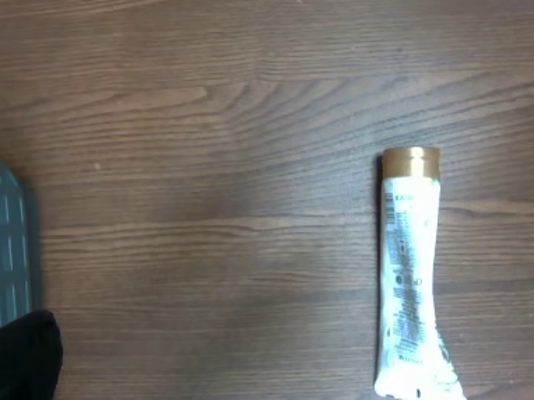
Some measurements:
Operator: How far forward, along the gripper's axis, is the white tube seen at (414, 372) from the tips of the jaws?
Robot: About 186 millimetres.
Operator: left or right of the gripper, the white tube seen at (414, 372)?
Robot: Right.
